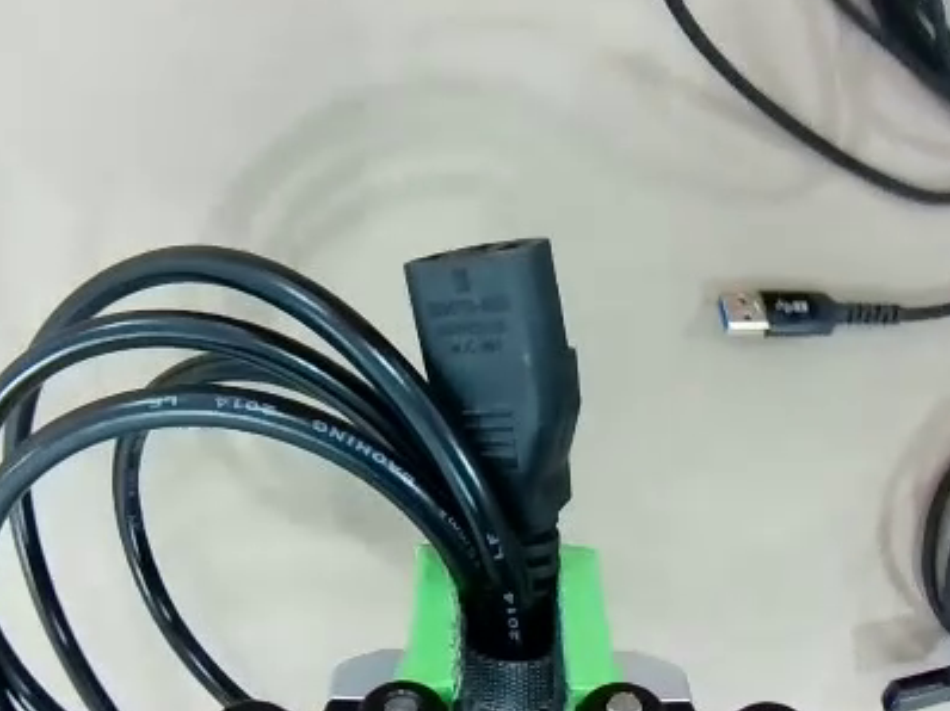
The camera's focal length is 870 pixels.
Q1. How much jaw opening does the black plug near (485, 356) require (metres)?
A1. 0.019 m

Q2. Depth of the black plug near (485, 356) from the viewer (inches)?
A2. 4.9 in

